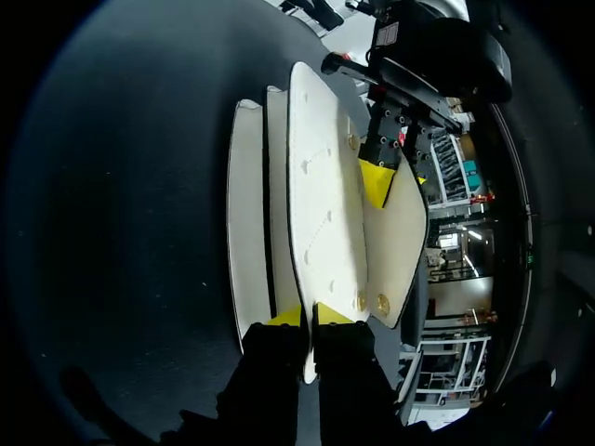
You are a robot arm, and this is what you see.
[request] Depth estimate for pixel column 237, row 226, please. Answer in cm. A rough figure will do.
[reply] Relative to the camera, pixel column 237, row 226 sits at a depth of 13cm.
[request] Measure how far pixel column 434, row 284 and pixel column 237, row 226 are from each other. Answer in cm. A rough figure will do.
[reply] Going straight from pixel column 434, row 284 to pixel column 237, row 226 covers 514cm.
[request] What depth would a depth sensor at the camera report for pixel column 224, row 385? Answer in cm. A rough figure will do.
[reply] Judging by eye, pixel column 224, row 385 is 10cm from the camera.
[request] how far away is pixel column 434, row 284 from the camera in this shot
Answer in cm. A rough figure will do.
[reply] Seen from the camera, pixel column 434, row 284 lies at a depth of 397cm.
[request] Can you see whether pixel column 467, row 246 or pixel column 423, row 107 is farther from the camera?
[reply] Between pixel column 467, row 246 and pixel column 423, row 107, the greater distance from the camera belongs to pixel column 467, row 246.
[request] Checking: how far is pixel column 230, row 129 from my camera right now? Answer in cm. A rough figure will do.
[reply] The camera sees pixel column 230, row 129 at a depth of 13cm.
